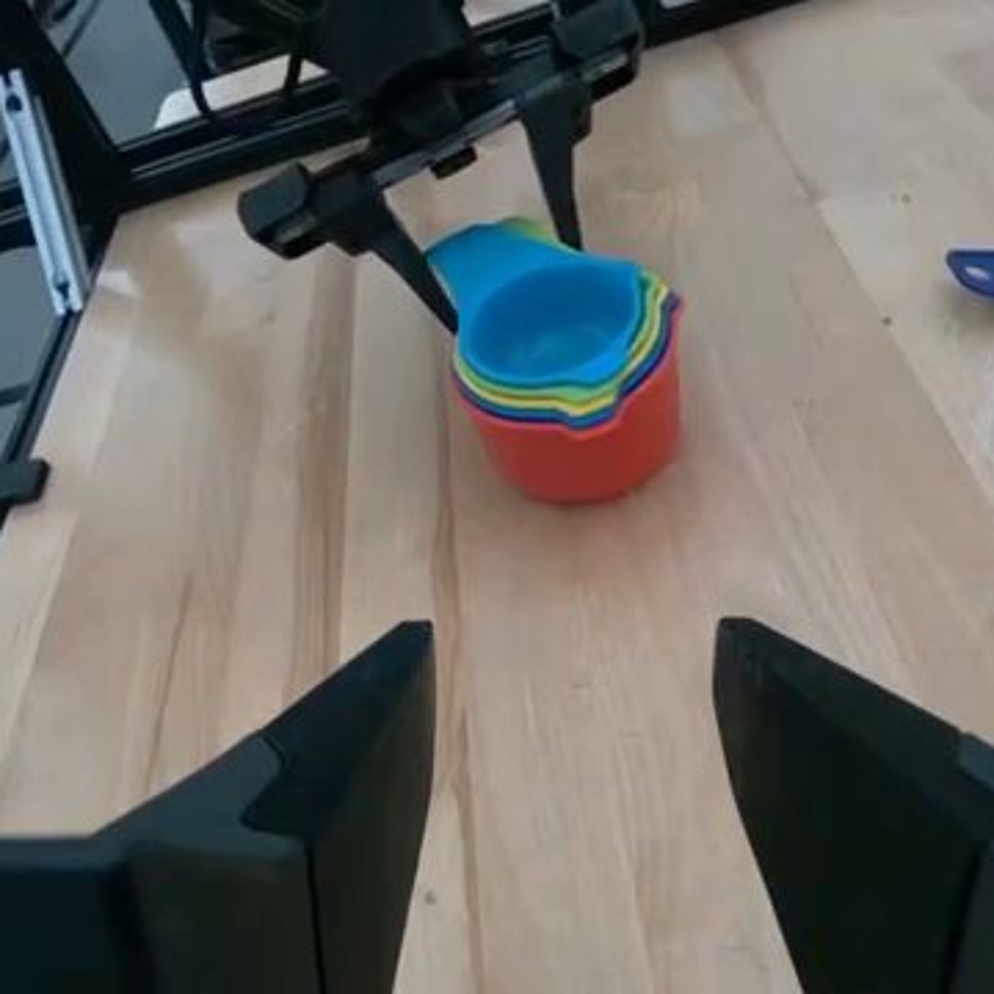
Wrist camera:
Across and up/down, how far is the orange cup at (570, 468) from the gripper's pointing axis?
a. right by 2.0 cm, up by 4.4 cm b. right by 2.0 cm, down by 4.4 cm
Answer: b
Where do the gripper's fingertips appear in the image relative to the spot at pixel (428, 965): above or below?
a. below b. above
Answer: b
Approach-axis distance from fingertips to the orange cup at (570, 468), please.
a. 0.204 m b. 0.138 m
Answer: a
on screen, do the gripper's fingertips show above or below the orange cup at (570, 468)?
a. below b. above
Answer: a
